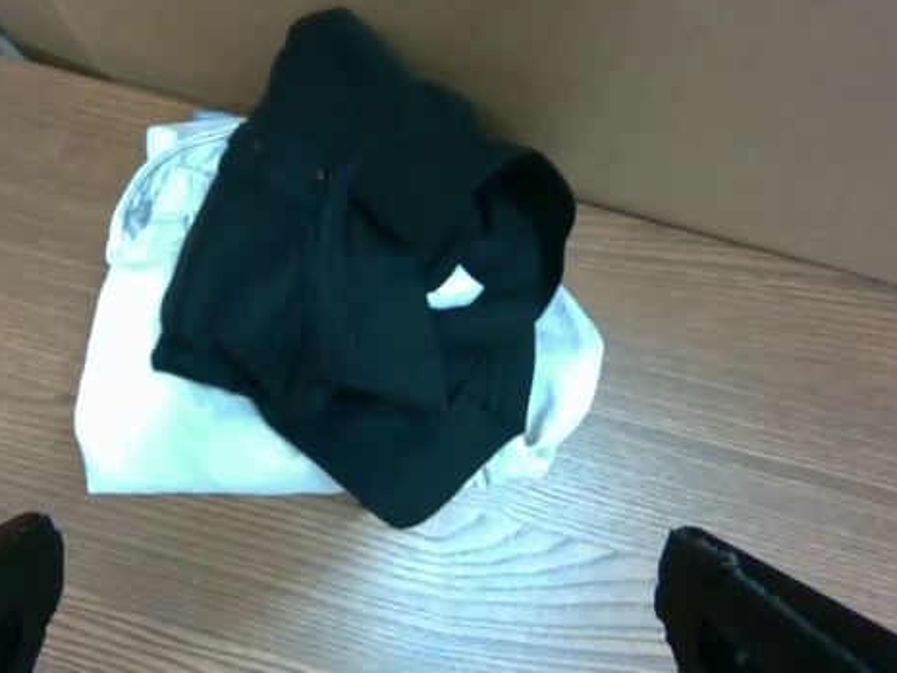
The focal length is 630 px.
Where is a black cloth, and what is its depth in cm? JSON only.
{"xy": [369, 193], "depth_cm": 33.3}
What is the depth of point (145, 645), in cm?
40.4
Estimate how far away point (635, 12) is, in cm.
30.6
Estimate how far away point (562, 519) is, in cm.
43.4
